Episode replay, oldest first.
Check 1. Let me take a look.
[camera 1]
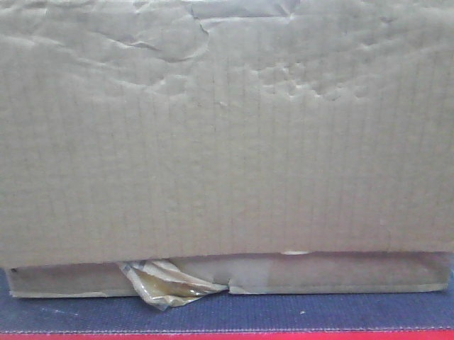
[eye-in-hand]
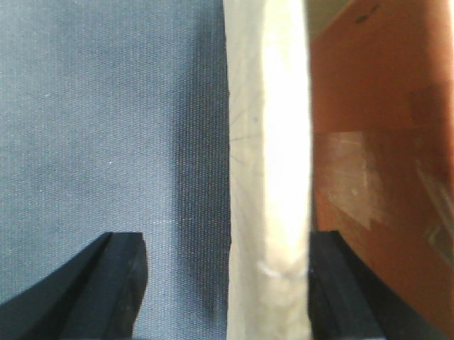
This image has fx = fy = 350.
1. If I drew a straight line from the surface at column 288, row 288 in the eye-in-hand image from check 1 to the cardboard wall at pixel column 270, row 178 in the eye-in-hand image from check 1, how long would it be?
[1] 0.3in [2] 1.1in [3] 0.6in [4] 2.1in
[2]
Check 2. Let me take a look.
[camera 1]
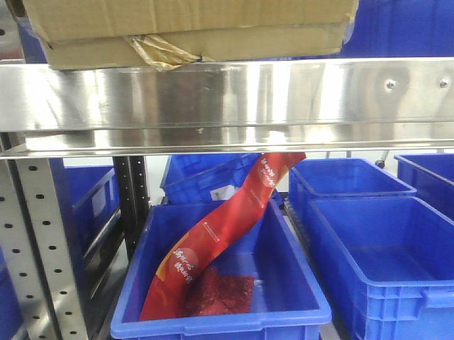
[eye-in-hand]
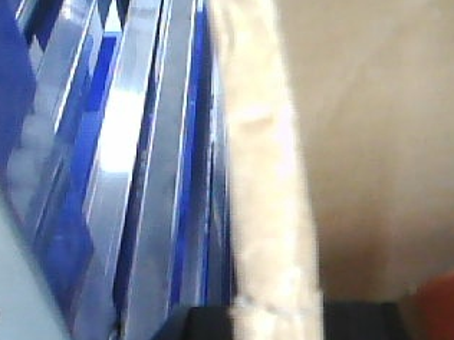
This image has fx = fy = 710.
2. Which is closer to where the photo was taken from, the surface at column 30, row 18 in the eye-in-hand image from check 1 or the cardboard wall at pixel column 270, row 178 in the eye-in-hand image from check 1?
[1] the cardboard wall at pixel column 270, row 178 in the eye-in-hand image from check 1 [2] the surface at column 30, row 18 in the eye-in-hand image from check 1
[1]
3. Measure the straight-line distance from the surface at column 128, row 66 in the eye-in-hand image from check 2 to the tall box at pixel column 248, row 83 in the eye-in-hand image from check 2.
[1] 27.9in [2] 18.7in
[2]
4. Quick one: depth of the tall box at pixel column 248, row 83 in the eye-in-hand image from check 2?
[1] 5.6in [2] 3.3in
[2]
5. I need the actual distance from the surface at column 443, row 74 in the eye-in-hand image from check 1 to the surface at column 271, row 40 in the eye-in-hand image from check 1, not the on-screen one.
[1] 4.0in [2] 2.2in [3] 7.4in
[2]
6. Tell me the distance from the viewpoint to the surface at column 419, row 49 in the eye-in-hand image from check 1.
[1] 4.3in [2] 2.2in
[1]
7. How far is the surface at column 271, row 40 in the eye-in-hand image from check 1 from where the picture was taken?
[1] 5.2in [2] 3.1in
[2]
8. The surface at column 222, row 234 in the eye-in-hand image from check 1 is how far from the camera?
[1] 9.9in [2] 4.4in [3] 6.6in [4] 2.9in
[1]
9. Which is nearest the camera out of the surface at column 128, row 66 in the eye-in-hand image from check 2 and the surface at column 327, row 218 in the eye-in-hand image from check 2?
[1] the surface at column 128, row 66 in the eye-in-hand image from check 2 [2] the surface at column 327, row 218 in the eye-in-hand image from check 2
[2]
